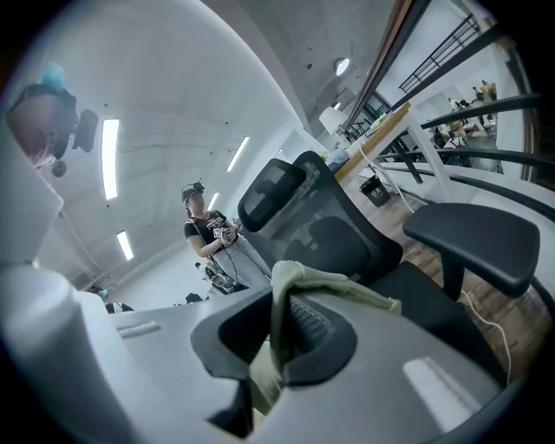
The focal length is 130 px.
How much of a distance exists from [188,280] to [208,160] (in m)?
4.146

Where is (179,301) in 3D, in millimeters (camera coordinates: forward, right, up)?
(3306, -3141, -2534)

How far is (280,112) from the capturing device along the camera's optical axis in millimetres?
3434

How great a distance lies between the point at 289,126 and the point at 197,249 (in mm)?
4477

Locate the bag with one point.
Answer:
(278, 314)

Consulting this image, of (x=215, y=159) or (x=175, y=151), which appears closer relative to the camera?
(x=175, y=151)

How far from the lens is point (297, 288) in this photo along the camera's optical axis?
93 millimetres

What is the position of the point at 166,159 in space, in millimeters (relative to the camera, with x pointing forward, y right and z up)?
(2462, -2715, 1557)

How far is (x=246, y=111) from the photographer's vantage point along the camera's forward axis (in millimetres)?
3186

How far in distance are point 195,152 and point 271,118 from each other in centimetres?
257.8

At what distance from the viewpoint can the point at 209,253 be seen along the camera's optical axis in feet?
3.214

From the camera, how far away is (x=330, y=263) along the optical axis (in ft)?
1.458

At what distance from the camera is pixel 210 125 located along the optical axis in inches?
108.24

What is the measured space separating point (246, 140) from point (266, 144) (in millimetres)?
1187

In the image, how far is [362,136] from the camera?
441 mm

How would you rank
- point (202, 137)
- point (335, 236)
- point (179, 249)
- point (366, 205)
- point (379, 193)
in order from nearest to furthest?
1. point (335, 236)
2. point (379, 193)
3. point (366, 205)
4. point (202, 137)
5. point (179, 249)

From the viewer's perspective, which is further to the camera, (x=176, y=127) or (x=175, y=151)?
(x=175, y=151)

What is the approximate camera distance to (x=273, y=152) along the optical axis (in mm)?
4291
